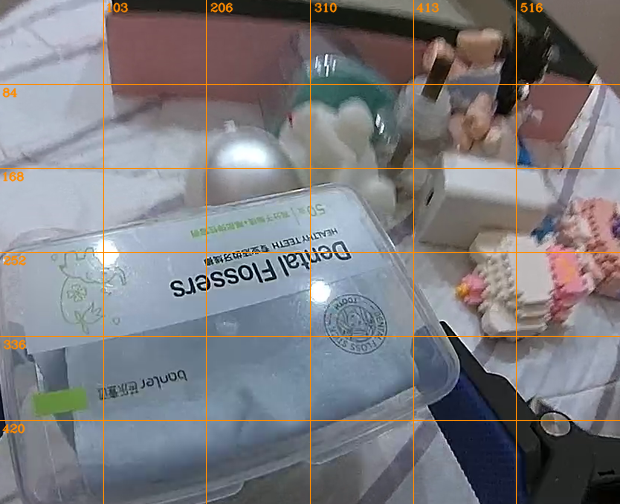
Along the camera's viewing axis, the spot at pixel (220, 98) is 0.218 m out.
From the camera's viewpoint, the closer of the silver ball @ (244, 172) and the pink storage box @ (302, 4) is the silver ball.
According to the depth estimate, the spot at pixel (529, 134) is 0.262 m from the camera.
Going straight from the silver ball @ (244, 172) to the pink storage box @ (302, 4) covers 0.095 m.
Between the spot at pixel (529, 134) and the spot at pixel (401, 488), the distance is 0.223 m.
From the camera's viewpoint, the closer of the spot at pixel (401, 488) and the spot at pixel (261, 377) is the spot at pixel (261, 377).
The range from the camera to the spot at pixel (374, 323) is 0.096 m.
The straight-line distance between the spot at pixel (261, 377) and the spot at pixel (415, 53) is 0.184 m.
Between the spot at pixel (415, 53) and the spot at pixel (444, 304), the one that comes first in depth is the spot at pixel (444, 304).
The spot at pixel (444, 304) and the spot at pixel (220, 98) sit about 0.145 m from each other.
